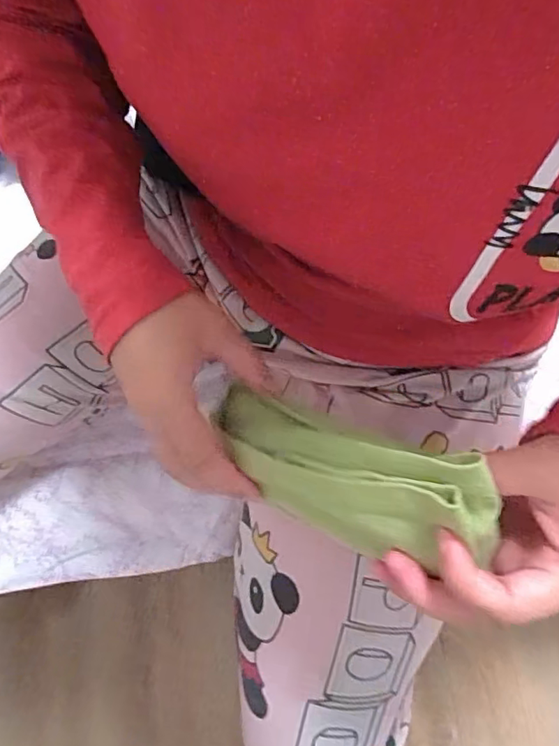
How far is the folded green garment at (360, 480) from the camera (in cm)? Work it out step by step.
Edges: (220, 426), (503, 506)
Real size ≈ 14.3 cm
Size in pixels = √((503 - 220)² + (506 - 426)²) = 294 px
Focal length ≈ 540 px
Depth = focal length × real size / size in pixels = 540 × 14.3 / 294 = 26.3 cm
